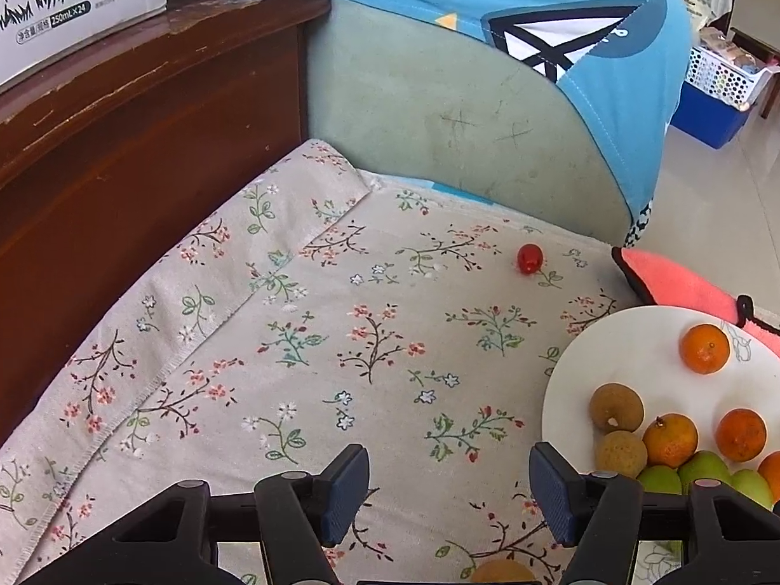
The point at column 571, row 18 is 176 mm above the table.
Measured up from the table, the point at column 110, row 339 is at 34 mm.
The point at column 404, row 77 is 98 mm above the table.
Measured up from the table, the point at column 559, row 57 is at 143 mm.
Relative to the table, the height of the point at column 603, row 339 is 16 mm.
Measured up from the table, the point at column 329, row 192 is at 17 mm.
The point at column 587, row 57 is 148 mm above the table.
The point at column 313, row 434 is 0 mm above the table.
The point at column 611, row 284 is 0 mm above the table.
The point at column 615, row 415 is 25 mm above the table.
